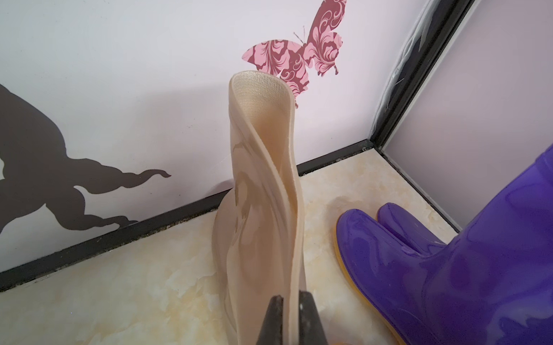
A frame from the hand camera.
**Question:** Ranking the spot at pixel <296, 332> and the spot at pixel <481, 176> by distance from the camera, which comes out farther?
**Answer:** In terms of distance to the camera, between the spot at pixel <296, 332> and the spot at pixel <481, 176> the larger belongs to the spot at pixel <481, 176>.

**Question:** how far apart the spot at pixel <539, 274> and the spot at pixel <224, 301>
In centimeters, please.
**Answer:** The distance of the spot at pixel <539, 274> from the spot at pixel <224, 301> is about 30.5 cm.

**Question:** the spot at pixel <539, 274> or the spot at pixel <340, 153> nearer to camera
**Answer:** Looking at the spot at pixel <539, 274> and the spot at pixel <340, 153>, the camera sits closer to the spot at pixel <539, 274>.

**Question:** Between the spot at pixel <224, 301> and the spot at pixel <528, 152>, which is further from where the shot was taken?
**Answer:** Comparing the spot at pixel <224, 301> and the spot at pixel <528, 152>, the more distant object is the spot at pixel <528, 152>.

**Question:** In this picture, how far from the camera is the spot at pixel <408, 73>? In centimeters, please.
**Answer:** The distance from the camera to the spot at pixel <408, 73> is 49.9 cm.

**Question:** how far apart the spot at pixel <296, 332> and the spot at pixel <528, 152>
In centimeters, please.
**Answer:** The segment joining the spot at pixel <296, 332> and the spot at pixel <528, 152> has a length of 53.2 cm.

